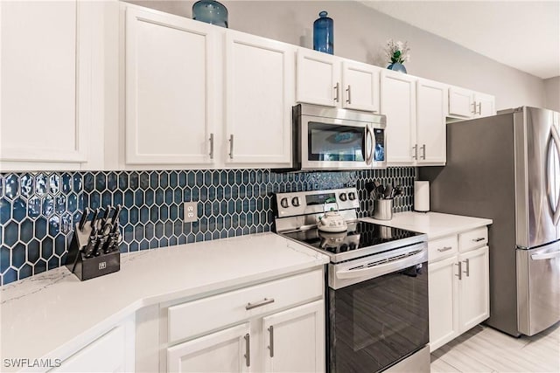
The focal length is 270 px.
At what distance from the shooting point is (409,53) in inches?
109

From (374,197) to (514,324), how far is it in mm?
1452

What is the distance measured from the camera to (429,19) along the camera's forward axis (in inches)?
105

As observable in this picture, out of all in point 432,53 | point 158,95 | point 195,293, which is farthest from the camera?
point 432,53

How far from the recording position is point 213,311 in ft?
3.63

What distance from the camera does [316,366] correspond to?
1347mm

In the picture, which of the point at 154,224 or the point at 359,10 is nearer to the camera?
the point at 154,224

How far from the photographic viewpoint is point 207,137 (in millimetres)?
1416

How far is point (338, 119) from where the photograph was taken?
178cm

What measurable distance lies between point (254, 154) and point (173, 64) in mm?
604

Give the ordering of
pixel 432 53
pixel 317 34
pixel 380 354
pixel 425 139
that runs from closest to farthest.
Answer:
pixel 380 354
pixel 317 34
pixel 425 139
pixel 432 53

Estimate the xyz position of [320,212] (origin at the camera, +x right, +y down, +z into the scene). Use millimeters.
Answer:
(316, 204, 2088)

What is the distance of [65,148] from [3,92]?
0.71ft

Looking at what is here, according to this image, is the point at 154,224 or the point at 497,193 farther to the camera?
the point at 497,193

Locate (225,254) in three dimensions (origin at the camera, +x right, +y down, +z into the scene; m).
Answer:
(-0.30, 0.37, 1.46)

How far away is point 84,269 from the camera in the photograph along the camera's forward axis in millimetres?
1128

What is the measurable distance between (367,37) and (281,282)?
231cm

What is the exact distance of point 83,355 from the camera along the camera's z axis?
783 mm

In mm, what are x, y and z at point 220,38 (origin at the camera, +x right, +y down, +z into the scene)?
(-315, -788, 1435)

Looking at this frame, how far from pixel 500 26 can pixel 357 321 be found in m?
3.33

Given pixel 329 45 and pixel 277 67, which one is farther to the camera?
pixel 329 45

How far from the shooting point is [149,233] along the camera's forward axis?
1556mm

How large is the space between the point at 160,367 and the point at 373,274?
1.09m
